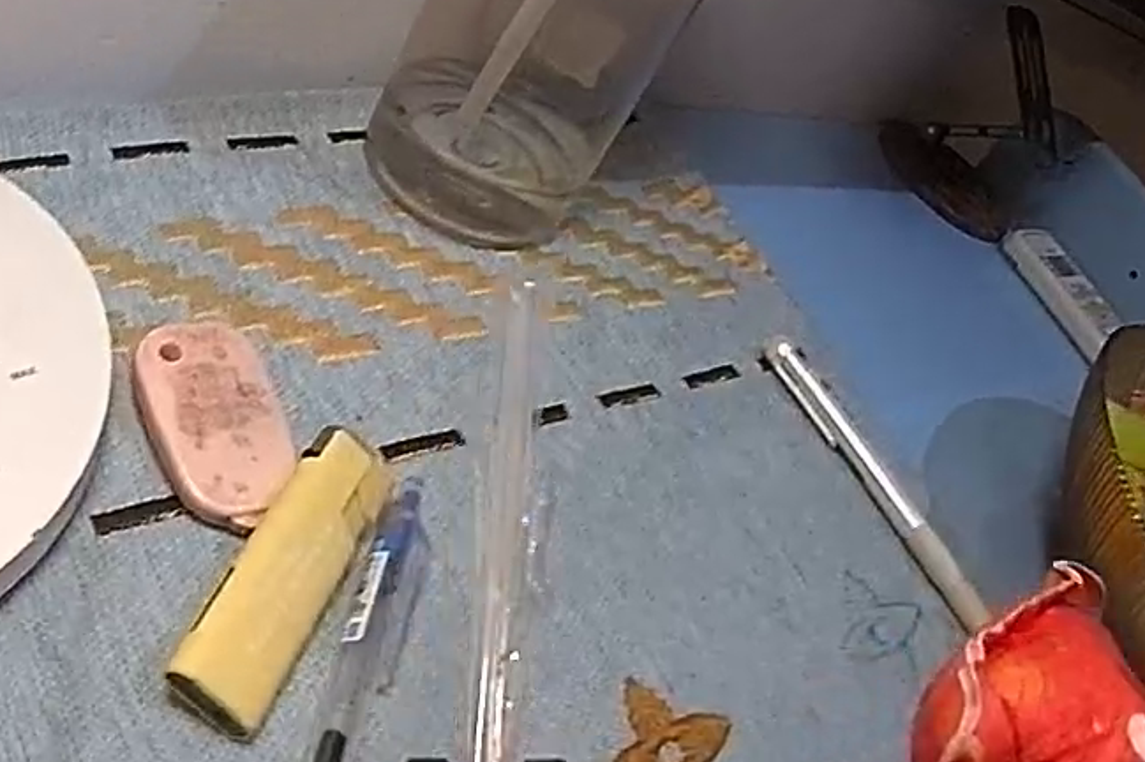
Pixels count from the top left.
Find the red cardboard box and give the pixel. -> This photo doesn't show any red cardboard box.
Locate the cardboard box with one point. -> I don't see the cardboard box anywhere in the frame.
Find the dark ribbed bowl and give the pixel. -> (1130, 496)
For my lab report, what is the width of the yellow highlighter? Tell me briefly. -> Just about 25 millimetres.
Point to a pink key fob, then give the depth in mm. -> (212, 425), 254 millimetres
